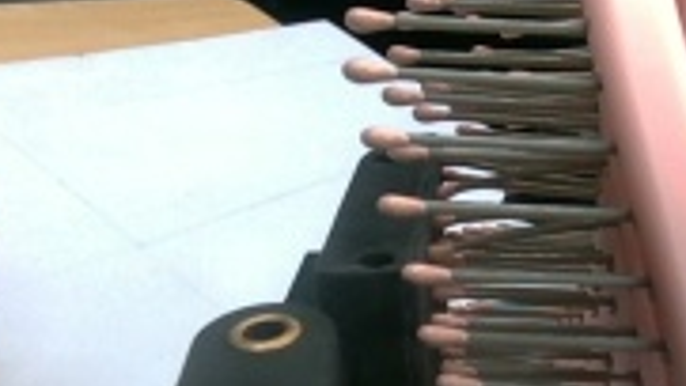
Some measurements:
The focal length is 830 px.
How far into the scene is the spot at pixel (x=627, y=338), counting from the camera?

7.8 centimetres

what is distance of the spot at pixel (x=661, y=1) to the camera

8.1 centimetres

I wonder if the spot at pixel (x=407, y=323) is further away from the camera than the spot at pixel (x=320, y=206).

Nope

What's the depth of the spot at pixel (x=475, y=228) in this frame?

9.0 centimetres

